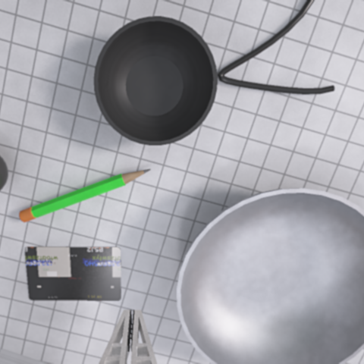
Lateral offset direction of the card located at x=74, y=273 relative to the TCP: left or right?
Left
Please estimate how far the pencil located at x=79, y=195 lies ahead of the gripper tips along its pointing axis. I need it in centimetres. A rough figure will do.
11 centimetres
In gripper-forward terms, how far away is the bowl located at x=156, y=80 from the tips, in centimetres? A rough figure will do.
11 centimetres
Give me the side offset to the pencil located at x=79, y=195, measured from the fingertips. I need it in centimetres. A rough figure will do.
Left: 5 centimetres
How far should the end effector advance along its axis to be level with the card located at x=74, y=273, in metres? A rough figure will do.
0.12 metres
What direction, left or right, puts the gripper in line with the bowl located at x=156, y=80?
Right
